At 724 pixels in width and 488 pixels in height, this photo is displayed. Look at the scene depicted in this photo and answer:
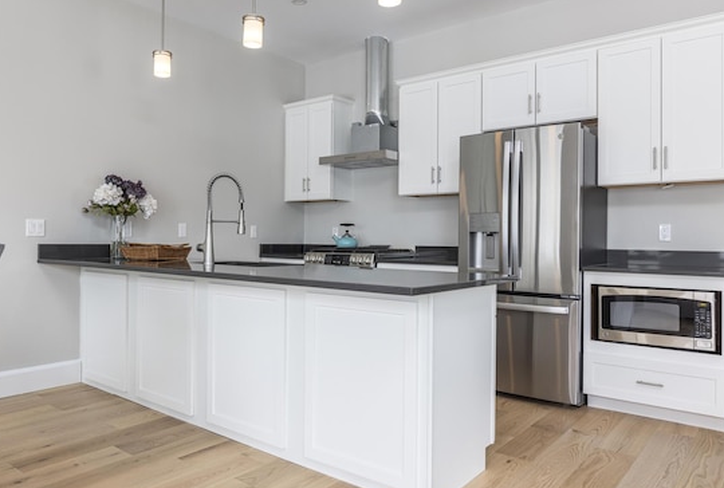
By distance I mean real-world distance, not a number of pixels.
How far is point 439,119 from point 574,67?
102 centimetres

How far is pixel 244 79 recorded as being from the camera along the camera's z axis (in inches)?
199

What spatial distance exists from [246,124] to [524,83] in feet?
8.03

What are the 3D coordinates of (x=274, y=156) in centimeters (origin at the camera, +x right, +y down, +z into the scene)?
(-84, -83, 535)

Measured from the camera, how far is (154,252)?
3.42m

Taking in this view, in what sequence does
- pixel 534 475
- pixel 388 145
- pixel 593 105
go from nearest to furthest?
1. pixel 534 475
2. pixel 593 105
3. pixel 388 145

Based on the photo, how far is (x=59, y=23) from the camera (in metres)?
3.76

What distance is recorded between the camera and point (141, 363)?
3.28 metres

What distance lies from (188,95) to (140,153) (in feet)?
2.23

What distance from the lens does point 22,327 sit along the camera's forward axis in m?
3.59

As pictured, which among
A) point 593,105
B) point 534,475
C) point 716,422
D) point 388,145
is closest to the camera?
point 534,475

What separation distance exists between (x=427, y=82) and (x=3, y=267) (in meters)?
3.22

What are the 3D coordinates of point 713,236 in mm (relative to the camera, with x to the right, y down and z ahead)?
(2154, -44, 3533)

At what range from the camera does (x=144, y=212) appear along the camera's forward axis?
13.4 ft

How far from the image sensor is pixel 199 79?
15.3 ft

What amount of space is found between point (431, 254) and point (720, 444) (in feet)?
7.87

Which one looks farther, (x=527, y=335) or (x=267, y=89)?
(x=267, y=89)

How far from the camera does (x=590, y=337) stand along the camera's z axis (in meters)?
3.45

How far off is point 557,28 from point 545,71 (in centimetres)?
57

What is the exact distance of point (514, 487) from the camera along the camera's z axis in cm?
230

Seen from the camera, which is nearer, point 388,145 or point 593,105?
point 593,105

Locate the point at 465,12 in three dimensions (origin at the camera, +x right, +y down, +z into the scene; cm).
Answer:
(80, -178, 441)

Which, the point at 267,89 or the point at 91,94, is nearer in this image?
the point at 91,94
